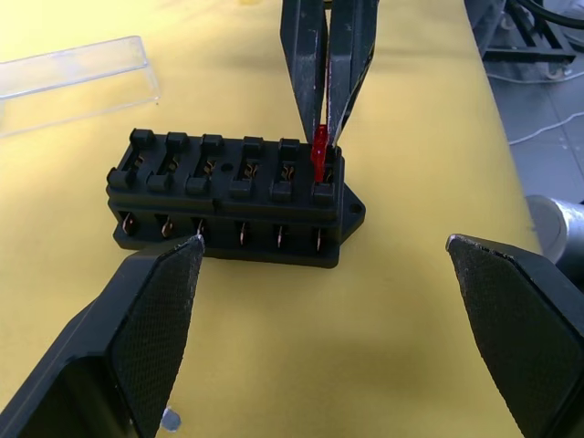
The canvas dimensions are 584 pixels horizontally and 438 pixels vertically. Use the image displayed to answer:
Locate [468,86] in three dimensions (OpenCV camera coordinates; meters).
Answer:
(0.110, -0.078, 0.220)

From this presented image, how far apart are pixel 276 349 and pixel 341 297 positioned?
32mm

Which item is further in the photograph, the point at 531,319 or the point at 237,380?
the point at 237,380

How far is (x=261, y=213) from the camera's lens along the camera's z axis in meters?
0.134

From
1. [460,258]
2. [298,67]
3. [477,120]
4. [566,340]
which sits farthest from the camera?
[477,120]

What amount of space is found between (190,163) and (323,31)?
72 millimetres

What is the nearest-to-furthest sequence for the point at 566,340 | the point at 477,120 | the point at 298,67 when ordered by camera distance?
the point at 566,340
the point at 298,67
the point at 477,120

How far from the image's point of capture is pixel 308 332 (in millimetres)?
132

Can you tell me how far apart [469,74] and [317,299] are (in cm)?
18.2

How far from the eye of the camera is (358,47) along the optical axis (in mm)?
121

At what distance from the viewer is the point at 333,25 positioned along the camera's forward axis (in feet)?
0.410

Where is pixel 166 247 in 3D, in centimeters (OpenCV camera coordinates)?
(-2.9, 0.8, 8.5)

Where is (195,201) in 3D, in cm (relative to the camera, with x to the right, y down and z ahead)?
(-3.6, -0.4, 13.4)

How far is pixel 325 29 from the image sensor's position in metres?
0.135

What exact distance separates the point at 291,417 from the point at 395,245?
78 millimetres

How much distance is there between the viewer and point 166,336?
2.91 inches

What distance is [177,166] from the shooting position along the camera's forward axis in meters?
0.148

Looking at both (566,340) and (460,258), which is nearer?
(566,340)

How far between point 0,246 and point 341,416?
165 millimetres

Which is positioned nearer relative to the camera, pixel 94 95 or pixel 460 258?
pixel 460 258

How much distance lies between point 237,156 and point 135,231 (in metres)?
0.053

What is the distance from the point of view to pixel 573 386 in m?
0.058

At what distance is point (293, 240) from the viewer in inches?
5.57
